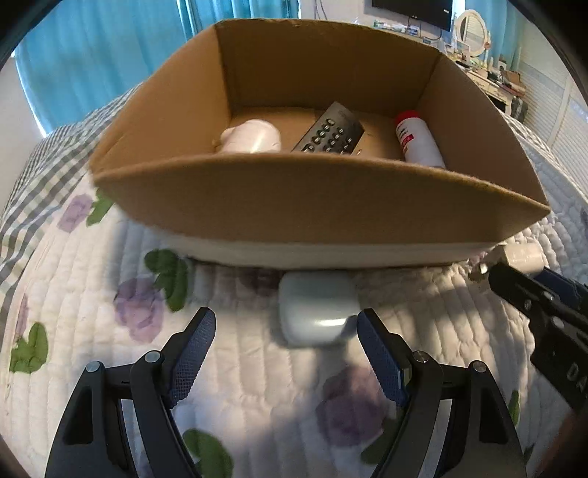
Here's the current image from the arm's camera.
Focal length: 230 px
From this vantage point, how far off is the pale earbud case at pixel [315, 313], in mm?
120mm
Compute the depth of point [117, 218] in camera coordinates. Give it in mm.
146mm
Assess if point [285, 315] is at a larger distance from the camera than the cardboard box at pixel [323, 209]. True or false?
True
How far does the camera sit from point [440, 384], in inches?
2.1in
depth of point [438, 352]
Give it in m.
0.114m
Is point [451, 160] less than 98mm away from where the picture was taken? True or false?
False
